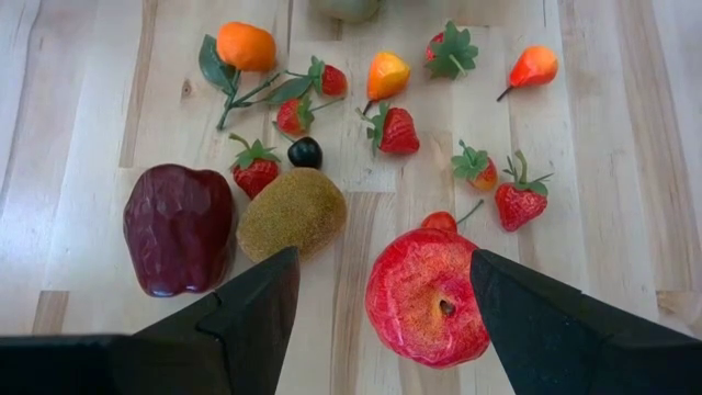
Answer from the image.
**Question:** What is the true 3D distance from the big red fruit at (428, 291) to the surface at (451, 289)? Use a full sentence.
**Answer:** The segment joining the big red fruit at (428, 291) and the surface at (451, 289) has a length of 12 millimeters.

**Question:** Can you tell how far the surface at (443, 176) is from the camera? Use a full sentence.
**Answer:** Seen from the camera, the surface at (443, 176) lies at a depth of 263 millimeters.

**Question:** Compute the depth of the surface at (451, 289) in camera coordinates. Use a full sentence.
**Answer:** The distance from the camera to the surface at (451, 289) comes out to 184 millimeters.

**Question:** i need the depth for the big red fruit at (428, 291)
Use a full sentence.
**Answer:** In this image, the depth of the big red fruit at (428, 291) is roughly 184 millimeters.

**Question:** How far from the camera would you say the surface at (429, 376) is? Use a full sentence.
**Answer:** Along the camera's viewing axis, the surface at (429, 376) is 237 millimeters out.

